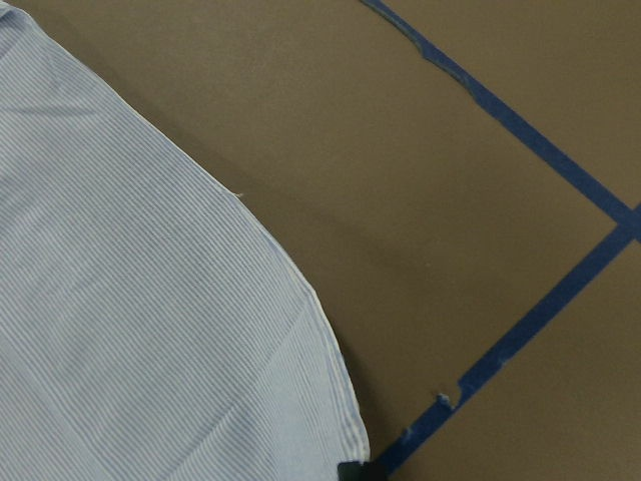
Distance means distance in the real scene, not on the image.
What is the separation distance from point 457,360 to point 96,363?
19.4 cm

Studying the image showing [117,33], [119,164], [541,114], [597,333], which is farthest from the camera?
[117,33]

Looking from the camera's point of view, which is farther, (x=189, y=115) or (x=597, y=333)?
(x=189, y=115)

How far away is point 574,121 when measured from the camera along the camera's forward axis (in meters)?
0.245

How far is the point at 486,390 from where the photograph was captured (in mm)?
228

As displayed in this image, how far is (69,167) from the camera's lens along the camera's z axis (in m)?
0.283

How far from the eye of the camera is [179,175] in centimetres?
27.2

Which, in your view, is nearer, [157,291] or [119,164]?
[157,291]

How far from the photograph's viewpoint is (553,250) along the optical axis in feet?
0.771

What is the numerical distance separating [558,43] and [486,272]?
13.3 centimetres

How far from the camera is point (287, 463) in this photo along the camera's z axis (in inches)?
8.48

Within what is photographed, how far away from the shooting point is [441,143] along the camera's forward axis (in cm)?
25.4

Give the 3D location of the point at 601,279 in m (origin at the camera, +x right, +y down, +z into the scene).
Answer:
(0.139, 0.020, 0.229)

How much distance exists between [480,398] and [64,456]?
0.221m

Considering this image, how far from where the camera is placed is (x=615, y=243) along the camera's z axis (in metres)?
0.231

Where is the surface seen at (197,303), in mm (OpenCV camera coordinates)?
(-68, 35, 255)

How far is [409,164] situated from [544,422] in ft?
0.477

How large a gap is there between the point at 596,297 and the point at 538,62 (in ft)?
0.424

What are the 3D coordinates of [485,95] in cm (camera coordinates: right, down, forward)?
(9.0, -7.9, 25.5)

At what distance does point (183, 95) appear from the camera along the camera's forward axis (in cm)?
28.4

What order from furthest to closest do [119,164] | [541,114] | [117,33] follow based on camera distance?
[117,33]
[119,164]
[541,114]

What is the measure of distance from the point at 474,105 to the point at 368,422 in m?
0.178
